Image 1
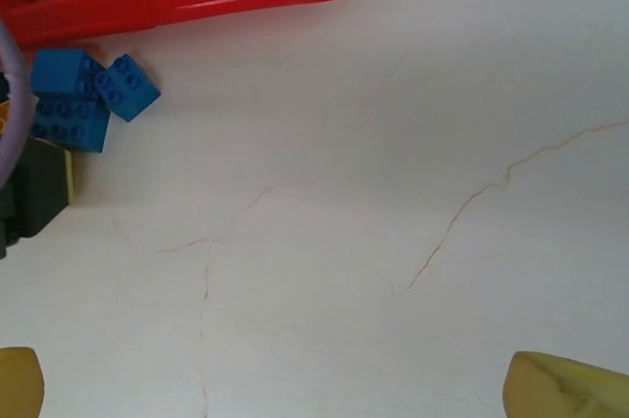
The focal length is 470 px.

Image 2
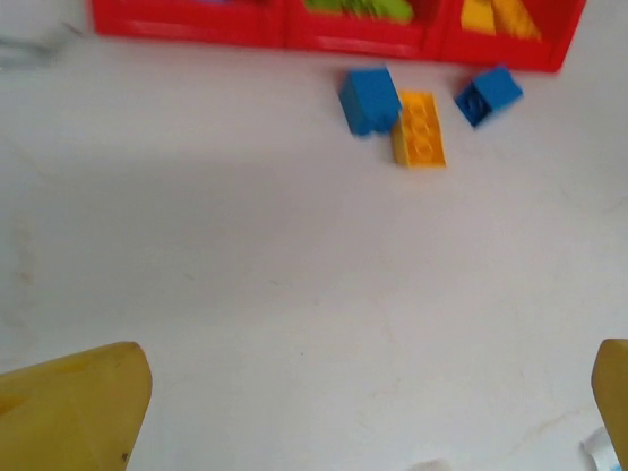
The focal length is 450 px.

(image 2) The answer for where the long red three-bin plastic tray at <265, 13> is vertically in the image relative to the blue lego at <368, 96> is up.
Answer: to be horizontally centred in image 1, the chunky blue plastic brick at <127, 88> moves right.
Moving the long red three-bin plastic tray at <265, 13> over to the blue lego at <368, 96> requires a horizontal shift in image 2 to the right.
